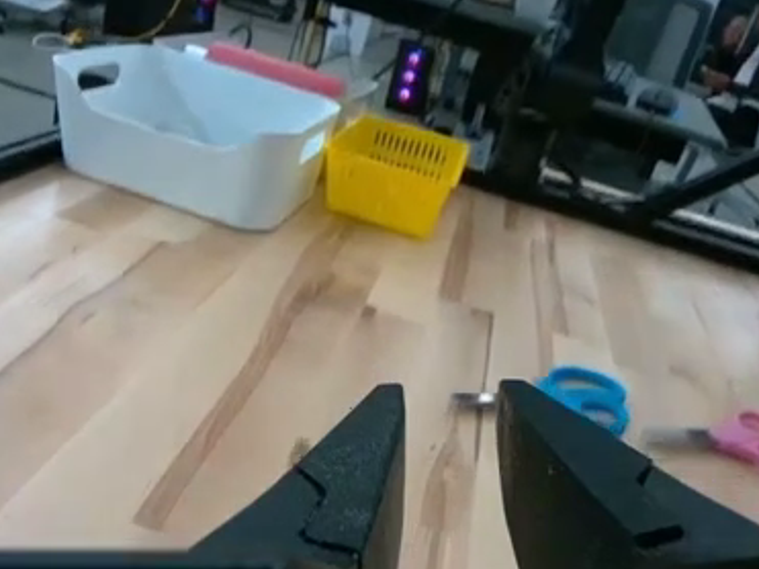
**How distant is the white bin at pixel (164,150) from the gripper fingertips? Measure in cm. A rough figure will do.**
The white bin at pixel (164,150) is 43 centimeters away.

